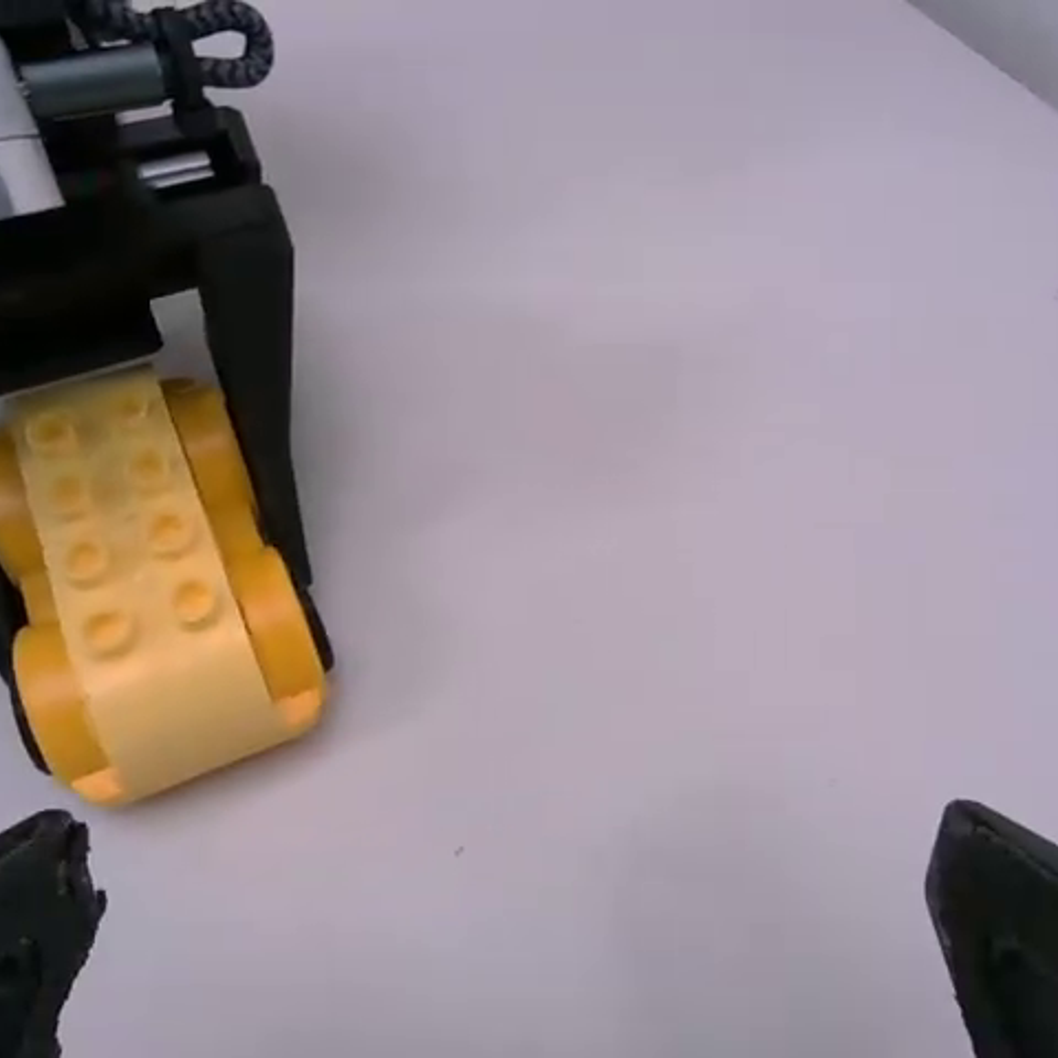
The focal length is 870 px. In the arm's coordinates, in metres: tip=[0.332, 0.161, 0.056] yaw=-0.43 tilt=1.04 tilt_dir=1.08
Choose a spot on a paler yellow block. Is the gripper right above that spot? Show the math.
Paler yellow block: at (166, 662)
Going straight down, the gripper lands at: (471, 970)
Gap right in the picture ≈ -0.061 m
Gap up in the picture ≈ 0.048 m
Picture right, in the arm's axes = (cos(yaw), sin(yaw)) = (cos(-0.43), sin(-0.43)) = (0.909, -0.417)
Picture up, in the arm's axes = (-sin(yaw), cos(yaw)) = (0.417, 0.909)
Move = gap right · picture right + gap up · picture up = -0.061 · (0.909, -0.417) + 0.048 · (0.417, 0.909) = (-0.035, 0.069) m
Target = tip + move = (0.332, 0.161) + (-0.035, 0.069) = (0.297, 0.230) m
Length of the move = √((-0.035)² + 0.069²) = 0.077 m
Lined up (within 0.02 m)? 0.077 ≥ 0.02, so no
